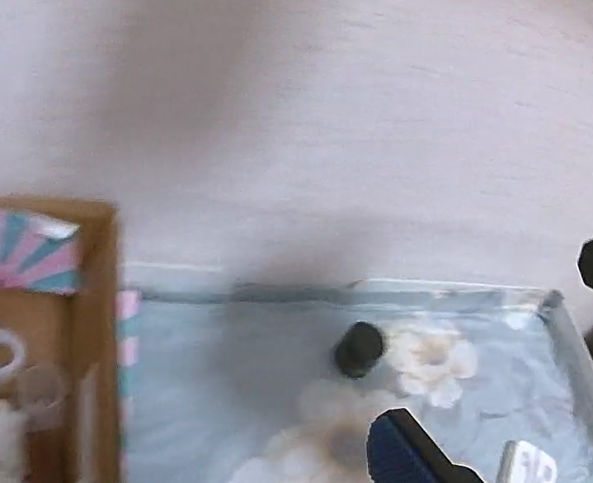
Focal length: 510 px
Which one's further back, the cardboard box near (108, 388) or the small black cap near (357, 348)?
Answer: small black cap
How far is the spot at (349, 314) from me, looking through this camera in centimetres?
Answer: 43.7
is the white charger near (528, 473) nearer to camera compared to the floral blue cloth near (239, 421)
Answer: No.
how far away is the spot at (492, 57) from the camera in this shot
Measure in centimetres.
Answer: 31.6
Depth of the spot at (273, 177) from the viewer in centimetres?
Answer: 34.8
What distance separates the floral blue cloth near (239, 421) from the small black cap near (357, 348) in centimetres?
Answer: 11.2
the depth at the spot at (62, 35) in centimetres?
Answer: 22.3
